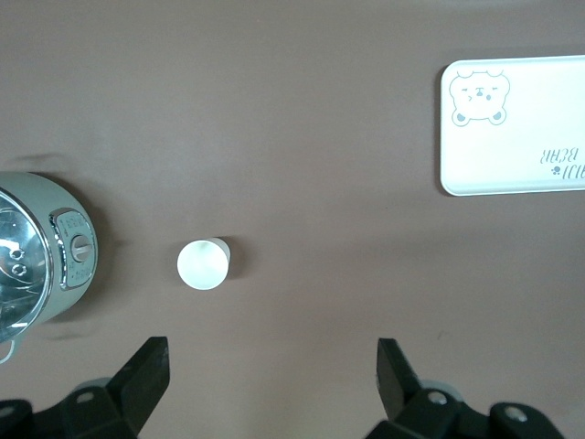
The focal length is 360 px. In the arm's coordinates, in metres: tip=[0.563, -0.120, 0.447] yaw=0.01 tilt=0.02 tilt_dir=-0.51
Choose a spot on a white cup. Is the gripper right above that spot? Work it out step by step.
White cup: at (204, 260)
Going straight down, the gripper lands at: (284, 233)
Offset right in the picture: about -0.120 m
Offset up in the picture: about -0.027 m
Picture right, in the arm's axes = (cos(yaw), sin(yaw)) = (cos(0.01), sin(0.01)) = (1.000, 0.010)
Picture up, in the arm's axes = (-sin(yaw), cos(yaw)) = (-0.010, 1.000)
Move = offset right * picture right + offset up * picture up = -0.120 * (1.000, 0.010) + (-0.027) * (-0.010, 1.000) = (-0.120, -0.028) m
Target = tip + move = (0.563, -0.120) + (-0.120, -0.028) = (0.443, -0.148) m
Distance to move = sqrt((-0.120)^2 + (-0.028)^2) = 0.123 m
Lined up (within 0.02 m)? 0.123 >= 0.02, so no
